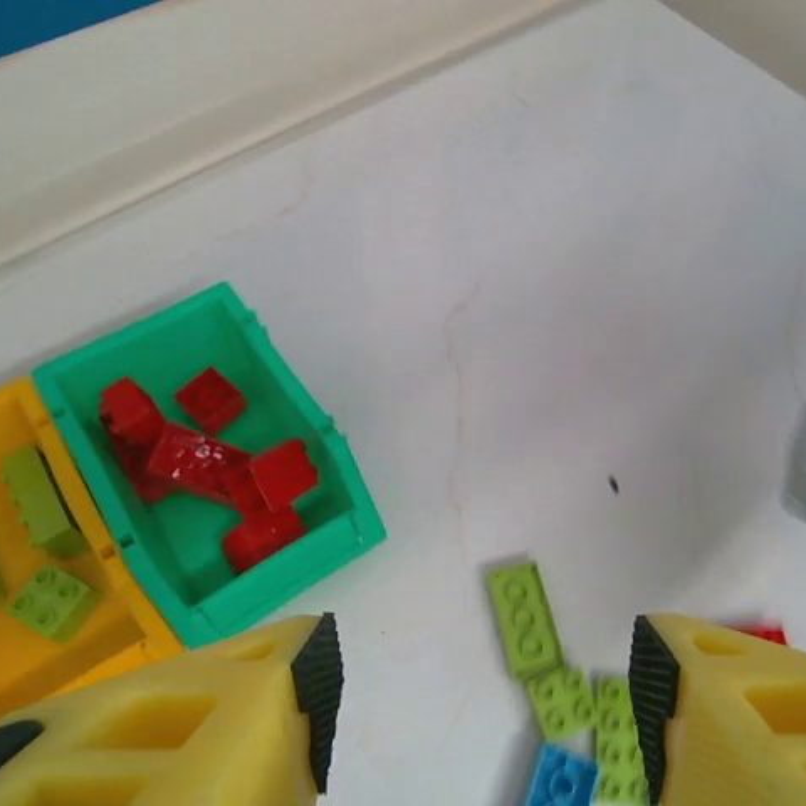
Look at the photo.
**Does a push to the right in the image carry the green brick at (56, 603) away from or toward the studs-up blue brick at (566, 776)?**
Toward.

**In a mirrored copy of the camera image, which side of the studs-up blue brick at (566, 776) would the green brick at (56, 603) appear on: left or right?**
Right.

